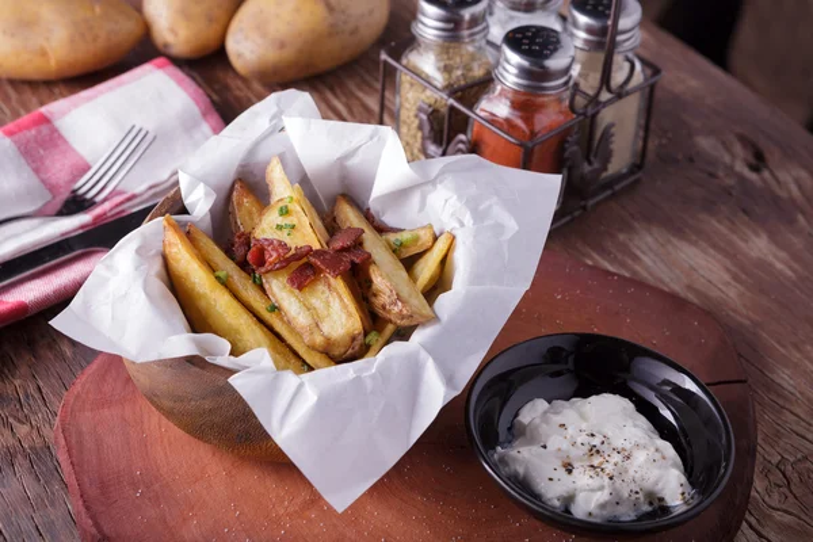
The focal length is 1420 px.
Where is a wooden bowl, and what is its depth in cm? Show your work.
Pixel: (201, 392)
Endpoints: (147, 218), (231, 451)
Size in pixels = sqrt((231 - 147)^2 + (451 - 218)^2) = 248 px
Actual size: about 10.4 cm
Depth = focal length * actual size / size in pixels = 1420 * 10.4 / 248 = 59.5 cm
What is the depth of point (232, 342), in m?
0.601
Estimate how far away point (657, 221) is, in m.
0.828
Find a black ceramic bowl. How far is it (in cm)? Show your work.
Pixel: (588, 380)
Endpoints: (474, 380), (732, 450)
Size in pixels = sqrt((732 - 474)^2 + (450 - 380)^2) = 267 px
Actual size: about 12.1 cm
Depth = focal length * actual size / size in pixels = 1420 * 12.1 / 267 = 64.4 cm
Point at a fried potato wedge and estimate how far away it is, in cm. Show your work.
Pixel: (317, 297)
Endpoints: (270, 205), (343, 358)
Size in pixels = sqrt((343 - 270)^2 + (358 - 205)^2) = 170 px
Actual size: about 7.3 cm
Depth = focal length * actual size / size in pixels = 1420 * 7.3 / 170 = 61.0 cm
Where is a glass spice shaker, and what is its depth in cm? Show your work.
Pixel: (527, 99)
Endpoints: (514, 167), (542, 26)
Size in pixels = sqrt((542 - 514)^2 + (167 - 26)^2) = 144 px
Actual size: about 7.7 cm
Depth = focal length * actual size / size in pixels = 1420 * 7.7 / 144 = 75.9 cm
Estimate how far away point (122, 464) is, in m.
0.639
